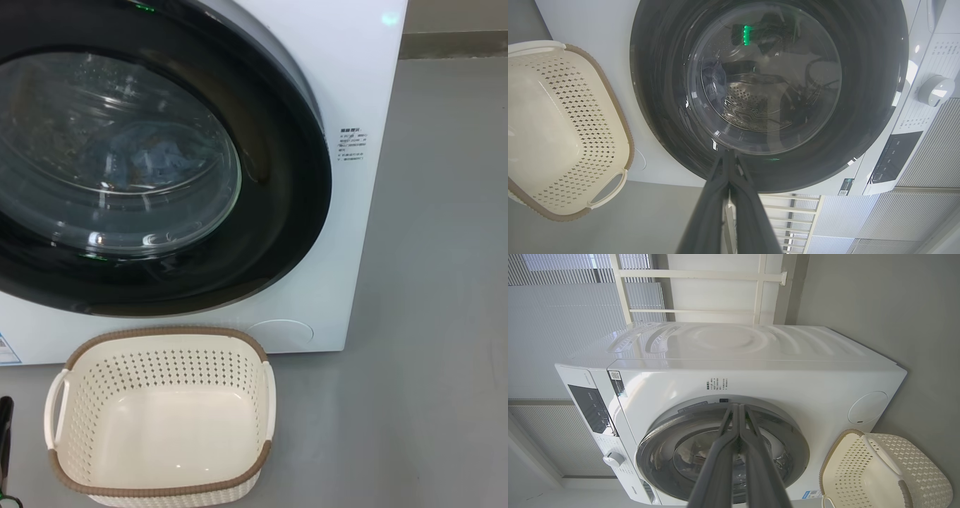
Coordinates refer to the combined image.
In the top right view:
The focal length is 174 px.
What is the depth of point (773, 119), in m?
0.369
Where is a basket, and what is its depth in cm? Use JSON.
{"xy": [561, 127], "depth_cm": 38.7}
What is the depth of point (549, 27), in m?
0.337
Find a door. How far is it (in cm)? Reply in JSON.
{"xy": [865, 106], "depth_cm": 27.6}
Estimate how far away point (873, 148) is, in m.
0.347
